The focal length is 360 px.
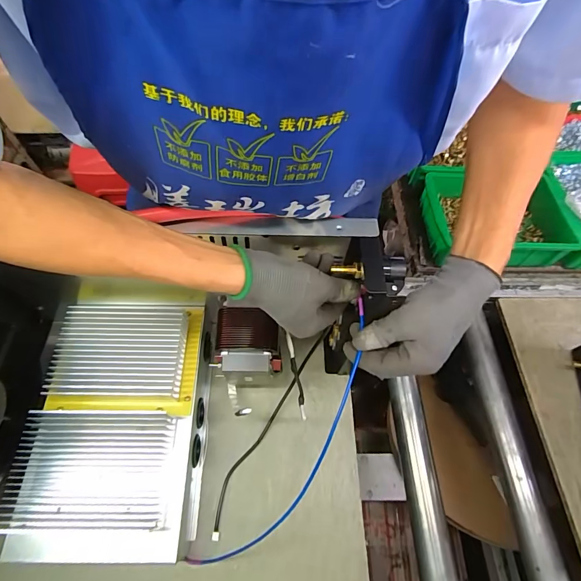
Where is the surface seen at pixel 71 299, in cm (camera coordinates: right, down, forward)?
(-39.3, 1.6, 63.7)

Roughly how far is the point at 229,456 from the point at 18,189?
42.8 cm

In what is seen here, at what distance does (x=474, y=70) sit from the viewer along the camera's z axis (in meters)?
0.23

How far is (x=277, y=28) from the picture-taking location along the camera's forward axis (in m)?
0.17

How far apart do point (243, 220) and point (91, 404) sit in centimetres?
32.4

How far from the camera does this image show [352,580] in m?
0.47

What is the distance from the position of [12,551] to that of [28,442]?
0.12 metres

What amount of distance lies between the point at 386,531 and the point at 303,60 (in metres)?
0.96

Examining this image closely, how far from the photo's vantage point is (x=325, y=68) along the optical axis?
186mm

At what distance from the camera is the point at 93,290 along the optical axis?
0.55 metres

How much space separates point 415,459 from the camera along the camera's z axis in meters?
0.56

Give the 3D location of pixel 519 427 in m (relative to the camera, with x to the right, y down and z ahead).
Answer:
(0.357, 0.213, 0.582)

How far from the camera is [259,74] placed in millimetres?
188

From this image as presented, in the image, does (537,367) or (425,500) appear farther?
(537,367)

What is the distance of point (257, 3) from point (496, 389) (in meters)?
0.64

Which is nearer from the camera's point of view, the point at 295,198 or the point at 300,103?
the point at 300,103

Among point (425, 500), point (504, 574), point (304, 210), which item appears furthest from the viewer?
point (504, 574)

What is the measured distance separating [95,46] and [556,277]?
31.14 inches

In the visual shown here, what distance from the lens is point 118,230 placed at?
11.37 inches

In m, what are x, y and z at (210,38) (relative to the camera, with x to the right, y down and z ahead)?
(-0.040, -0.124, 0.175)

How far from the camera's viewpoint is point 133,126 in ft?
0.80

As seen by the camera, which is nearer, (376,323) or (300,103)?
(300,103)

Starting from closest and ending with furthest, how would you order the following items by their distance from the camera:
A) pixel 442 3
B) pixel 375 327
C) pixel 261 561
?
pixel 442 3 < pixel 375 327 < pixel 261 561
